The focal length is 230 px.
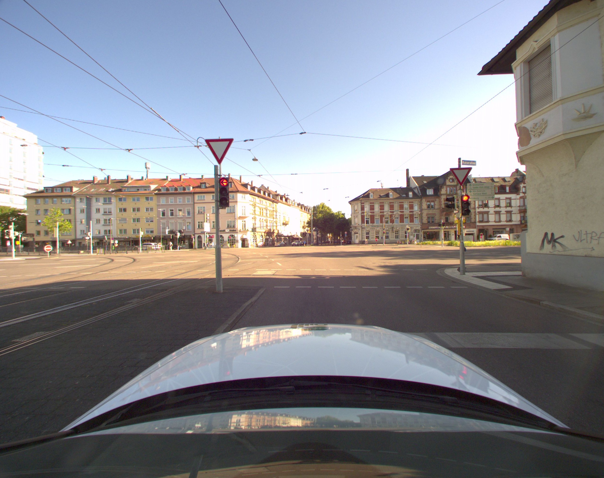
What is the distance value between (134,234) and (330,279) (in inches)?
2662

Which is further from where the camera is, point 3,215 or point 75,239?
point 3,215

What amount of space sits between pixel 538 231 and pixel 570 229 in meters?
0.87

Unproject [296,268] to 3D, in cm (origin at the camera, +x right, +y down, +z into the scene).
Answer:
(-46, 149, 1107)

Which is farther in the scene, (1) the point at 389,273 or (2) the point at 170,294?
(1) the point at 389,273

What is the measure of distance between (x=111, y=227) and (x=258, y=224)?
122 feet

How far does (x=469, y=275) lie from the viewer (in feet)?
28.3

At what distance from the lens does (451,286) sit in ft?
23.2

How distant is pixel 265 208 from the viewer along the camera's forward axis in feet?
225

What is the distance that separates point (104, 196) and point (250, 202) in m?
37.5

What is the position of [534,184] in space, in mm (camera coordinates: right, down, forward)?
(7354, -1690, 7294)

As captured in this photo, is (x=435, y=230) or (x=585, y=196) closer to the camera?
(x=585, y=196)

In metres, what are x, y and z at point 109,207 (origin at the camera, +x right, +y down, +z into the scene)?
(-50.95, -7.68, 58.53)

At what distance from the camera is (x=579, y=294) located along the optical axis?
5.42 meters

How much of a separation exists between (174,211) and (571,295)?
220 ft

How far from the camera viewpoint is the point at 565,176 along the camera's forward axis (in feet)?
21.0

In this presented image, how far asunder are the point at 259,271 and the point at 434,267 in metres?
8.52

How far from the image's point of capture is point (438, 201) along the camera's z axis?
57.2 m

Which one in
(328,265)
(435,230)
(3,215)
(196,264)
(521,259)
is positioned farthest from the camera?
(3,215)

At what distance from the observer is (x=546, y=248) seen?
6975 mm

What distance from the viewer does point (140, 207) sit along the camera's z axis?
58.5m

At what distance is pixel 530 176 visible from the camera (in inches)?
291

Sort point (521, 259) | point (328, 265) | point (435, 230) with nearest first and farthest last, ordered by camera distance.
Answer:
point (521, 259) → point (328, 265) → point (435, 230)
